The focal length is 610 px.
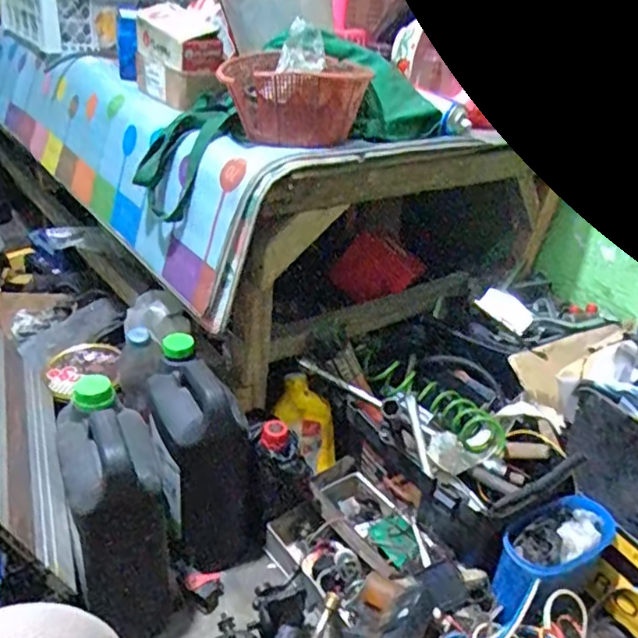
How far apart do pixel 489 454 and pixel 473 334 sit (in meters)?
0.252

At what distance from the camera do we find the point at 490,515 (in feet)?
2.859

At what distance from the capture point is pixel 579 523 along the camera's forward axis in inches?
34.27

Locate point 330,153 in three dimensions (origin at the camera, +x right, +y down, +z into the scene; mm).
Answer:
(15, -222, 819)

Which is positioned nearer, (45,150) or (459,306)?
(459,306)

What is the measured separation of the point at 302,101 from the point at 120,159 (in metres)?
0.392

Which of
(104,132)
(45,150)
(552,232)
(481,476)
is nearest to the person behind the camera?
(481,476)

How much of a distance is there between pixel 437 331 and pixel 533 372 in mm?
226

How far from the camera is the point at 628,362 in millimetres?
885

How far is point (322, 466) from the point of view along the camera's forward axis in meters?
1.060

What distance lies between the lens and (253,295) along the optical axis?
931mm

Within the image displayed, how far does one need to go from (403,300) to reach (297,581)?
1.793 ft

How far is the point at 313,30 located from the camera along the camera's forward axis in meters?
0.841

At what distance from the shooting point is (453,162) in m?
0.966

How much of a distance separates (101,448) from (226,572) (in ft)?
1.136

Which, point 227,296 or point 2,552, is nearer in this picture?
point 2,552

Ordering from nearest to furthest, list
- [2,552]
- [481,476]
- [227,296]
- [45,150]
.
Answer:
[2,552]
[227,296]
[481,476]
[45,150]

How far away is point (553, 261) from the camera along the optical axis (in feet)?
4.039

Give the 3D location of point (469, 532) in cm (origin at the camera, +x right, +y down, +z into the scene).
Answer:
(21.6, 30.5, 87.6)

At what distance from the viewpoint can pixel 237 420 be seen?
2.801 feet

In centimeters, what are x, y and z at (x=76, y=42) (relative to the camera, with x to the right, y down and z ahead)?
(-53.9, -61.5, 136.1)

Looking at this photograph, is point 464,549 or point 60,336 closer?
point 464,549

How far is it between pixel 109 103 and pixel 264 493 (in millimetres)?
719
